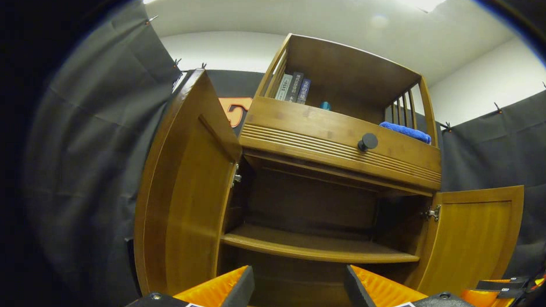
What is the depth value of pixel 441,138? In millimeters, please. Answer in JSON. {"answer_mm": 936}
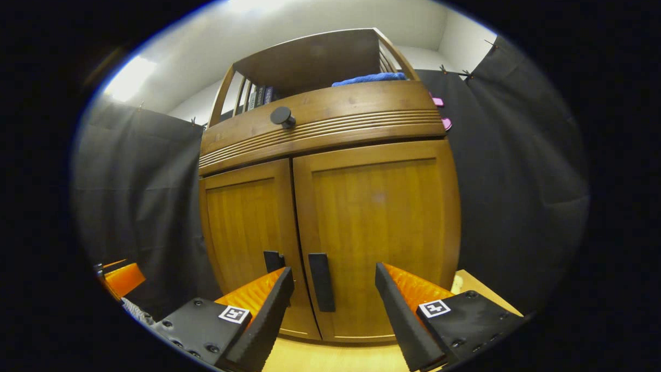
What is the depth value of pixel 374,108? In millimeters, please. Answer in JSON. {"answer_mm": 287}
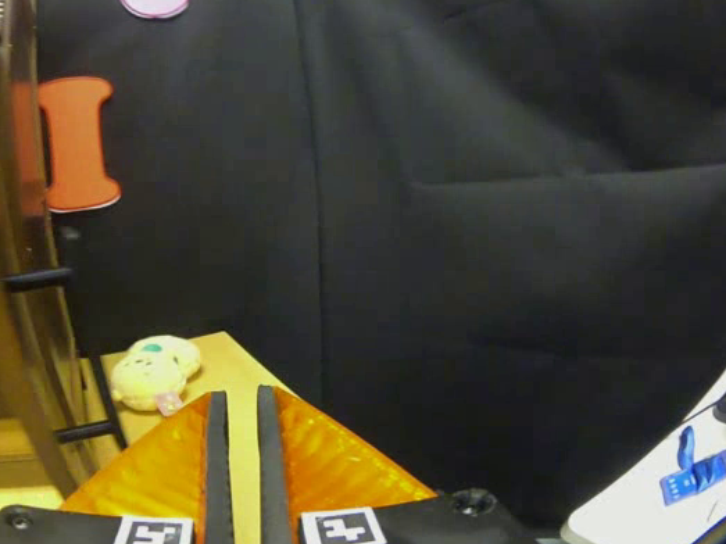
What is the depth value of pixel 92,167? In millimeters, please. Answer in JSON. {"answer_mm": 892}
